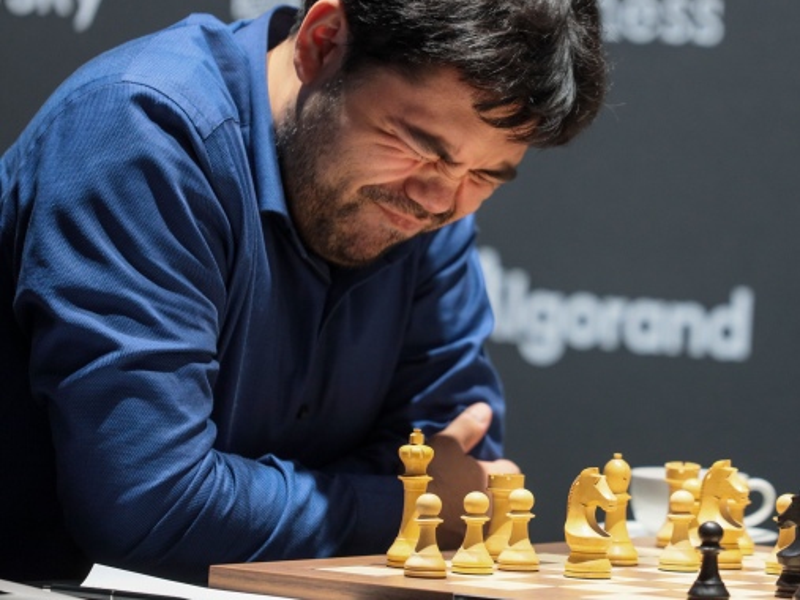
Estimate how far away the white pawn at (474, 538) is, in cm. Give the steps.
Edges: (472, 491), (472, 575)
Real size ≈ 5.1 cm
Apparent size = 575 − 491 = 84 px
Focal length ≈ 3640 px
Distance = focal length × real size / apparent size = 3640 × 5.1 / 84 = 221.0 cm
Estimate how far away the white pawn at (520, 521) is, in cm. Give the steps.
Edges: (518, 488), (518, 572)
Real size ≈ 5.2 cm
Apparent size = 572 − 488 = 84 px
Distance = focal length × real size / apparent size = 3640 × 5.2 / 84 = 225.3 cm
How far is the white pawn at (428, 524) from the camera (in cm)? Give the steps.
Edges: (425, 493), (425, 578)
Real size ≈ 5.2 cm
Apparent size = 578 − 493 = 85 px
Distance = focal length × real size / apparent size = 3640 × 5.2 / 85 = 222.7 cm
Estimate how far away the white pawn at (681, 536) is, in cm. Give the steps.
Edges: (685, 489), (675, 572)
Real size ≈ 5.2 cm
Apparent size = √((685 − 675)² + (572 − 489)²) = 84 px
Distance = focal length × real size / apparent size = 3640 × 5.2 / 84 = 225.3 cm
